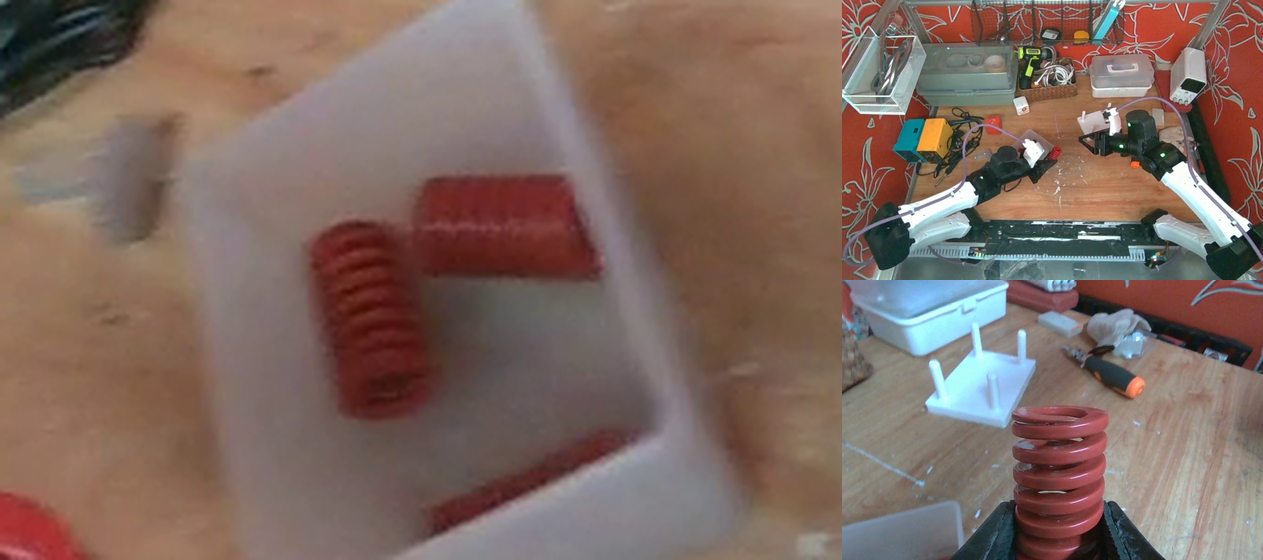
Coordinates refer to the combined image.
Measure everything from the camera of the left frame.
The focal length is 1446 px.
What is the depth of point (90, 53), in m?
0.572
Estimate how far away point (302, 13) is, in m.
0.527
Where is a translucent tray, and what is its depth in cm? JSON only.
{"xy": [461, 324], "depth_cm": 42.2}
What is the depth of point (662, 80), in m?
0.422
